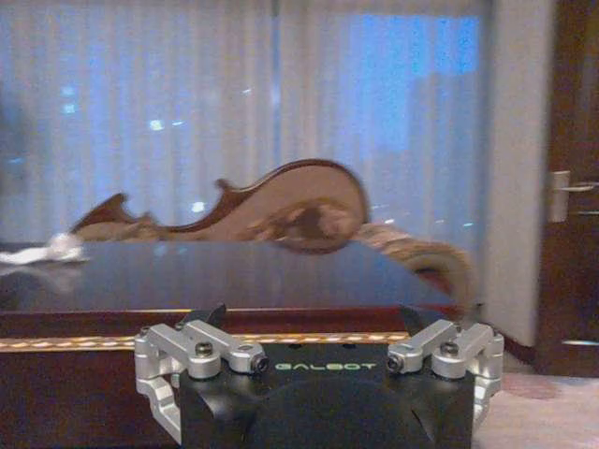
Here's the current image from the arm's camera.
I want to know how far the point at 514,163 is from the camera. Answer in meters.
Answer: ~2.024 meters
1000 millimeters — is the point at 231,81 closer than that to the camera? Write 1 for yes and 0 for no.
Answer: 0
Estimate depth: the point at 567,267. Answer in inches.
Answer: ~68.4 inches
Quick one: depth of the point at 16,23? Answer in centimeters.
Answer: ~246.7 centimeters
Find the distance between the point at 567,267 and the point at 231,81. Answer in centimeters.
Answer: ~230.3 centimeters
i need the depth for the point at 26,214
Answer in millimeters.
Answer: ~2580 millimeters
